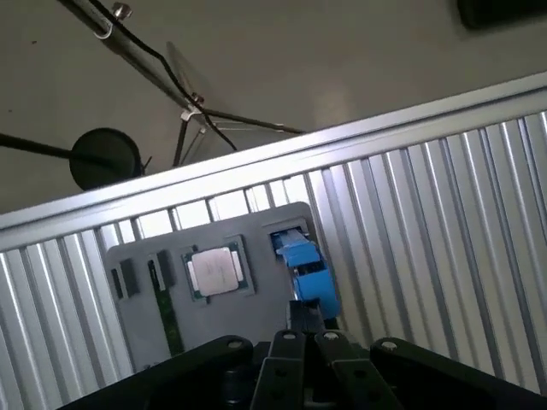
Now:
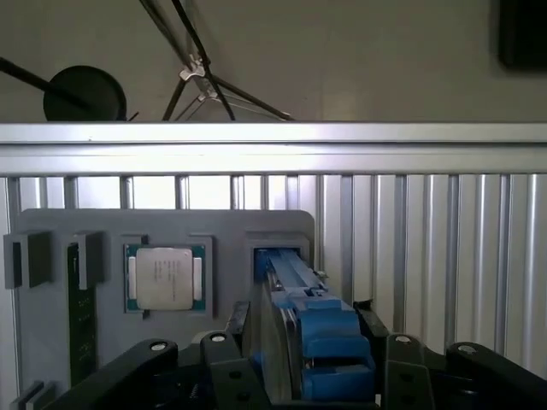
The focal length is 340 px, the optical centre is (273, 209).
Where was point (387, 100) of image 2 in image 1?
[369, 88]
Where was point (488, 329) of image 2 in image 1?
[460, 255]
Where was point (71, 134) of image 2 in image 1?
[128, 188]
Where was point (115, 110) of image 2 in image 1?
[132, 160]
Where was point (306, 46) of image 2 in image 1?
[283, 60]
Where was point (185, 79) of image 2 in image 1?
[187, 120]
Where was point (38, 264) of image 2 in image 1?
[129, 281]
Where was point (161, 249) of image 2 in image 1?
[208, 252]
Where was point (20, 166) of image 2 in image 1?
[100, 219]
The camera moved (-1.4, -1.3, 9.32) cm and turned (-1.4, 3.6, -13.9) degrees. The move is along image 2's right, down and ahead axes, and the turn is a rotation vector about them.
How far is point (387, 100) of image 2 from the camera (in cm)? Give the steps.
Same point in image 1: (369, 88)
Lens distortion: small
Corrected for the turn = (369, 88) rotated by (1.4, -3.6, 13.9) degrees = (374, 105)
Shift in x = 374 - 387 = -13 px
Pixels from centre = 374 - 273 = 101 px
Depth = (focal length · move right - pixels from centre · move ahead) / shift = (340 · (-1.4) - 101 · 9.32) / (-13) = (-476 - 941.32) / (-13) = -1417.32 / (-13) = 109.0 cm
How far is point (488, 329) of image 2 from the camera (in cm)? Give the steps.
Same point in image 1: (460, 255)
Lens distortion: small
Corrected for the turn = (460, 255) rotated by (1.4, -3.6, 13.9) degrees = (418, 285)
Shift in x = 418 - 488 = -70 px
Pixels from centre = 418 - 273 = 145 px
Depth = (focal length · move right - pixels from centre · move ahead) / shift = (340 · (-1.4) - 145 · 9.32) / (-70) = (-476 - 1351.4) / (-70) = -1827.4 / (-70) = 26.1 cm
